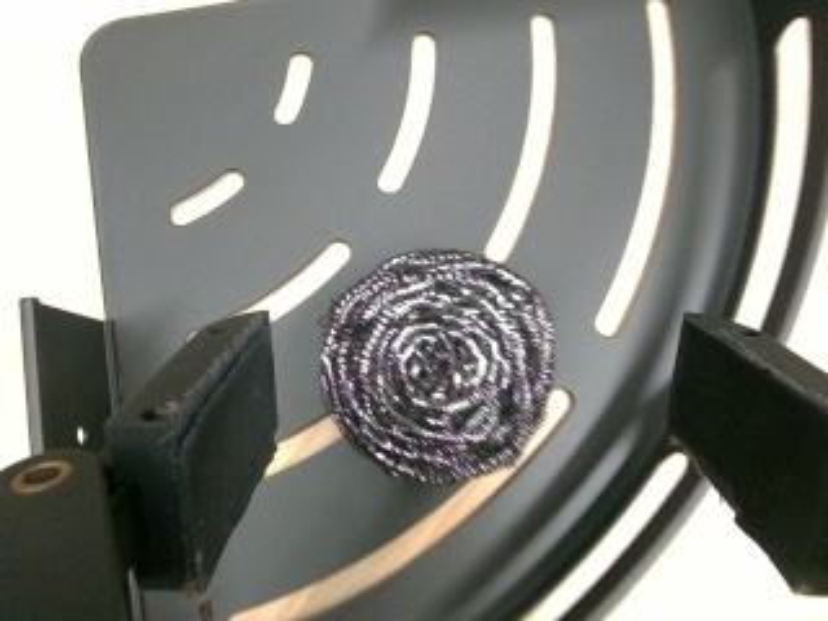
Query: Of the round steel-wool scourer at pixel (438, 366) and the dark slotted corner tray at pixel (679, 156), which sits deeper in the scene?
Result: dark slotted corner tray
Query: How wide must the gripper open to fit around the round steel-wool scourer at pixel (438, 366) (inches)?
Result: 2.2
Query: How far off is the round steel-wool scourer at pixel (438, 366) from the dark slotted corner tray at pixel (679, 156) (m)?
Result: 0.116
